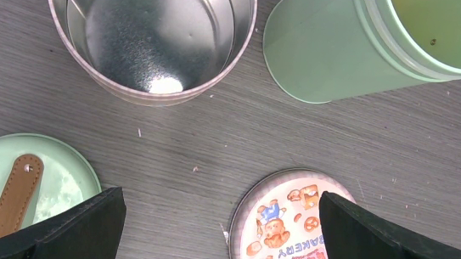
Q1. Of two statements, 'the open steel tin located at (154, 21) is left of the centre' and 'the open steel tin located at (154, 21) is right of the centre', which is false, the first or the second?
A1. The second

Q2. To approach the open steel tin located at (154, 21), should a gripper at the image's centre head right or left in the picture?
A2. Left

